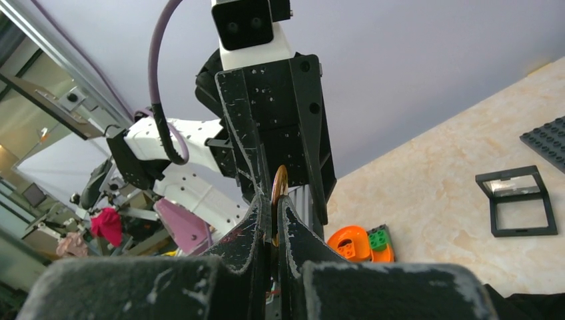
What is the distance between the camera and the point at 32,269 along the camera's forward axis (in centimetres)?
366.3

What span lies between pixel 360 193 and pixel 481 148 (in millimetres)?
255

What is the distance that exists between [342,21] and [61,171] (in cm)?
328.6

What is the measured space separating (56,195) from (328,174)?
12.122 ft

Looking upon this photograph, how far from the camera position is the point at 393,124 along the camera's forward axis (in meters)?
0.752

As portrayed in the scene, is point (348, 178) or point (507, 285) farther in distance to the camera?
point (348, 178)

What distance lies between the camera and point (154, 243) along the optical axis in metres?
2.871

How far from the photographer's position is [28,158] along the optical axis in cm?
286.4

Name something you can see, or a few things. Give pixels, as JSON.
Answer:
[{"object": "brooch", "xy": [280, 190]}]

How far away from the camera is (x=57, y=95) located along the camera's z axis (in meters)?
0.758

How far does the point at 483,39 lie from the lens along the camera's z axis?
2.090 feet

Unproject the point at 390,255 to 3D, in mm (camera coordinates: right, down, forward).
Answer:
(174, 152, 464)

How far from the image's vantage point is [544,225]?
0.379m

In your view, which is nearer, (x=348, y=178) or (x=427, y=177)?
(x=427, y=177)

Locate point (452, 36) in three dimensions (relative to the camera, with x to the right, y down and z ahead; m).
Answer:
(0.381, -0.281, 0.639)

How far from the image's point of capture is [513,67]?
0.662 meters

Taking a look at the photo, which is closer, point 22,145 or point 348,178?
point 348,178

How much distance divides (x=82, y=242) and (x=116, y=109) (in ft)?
8.599
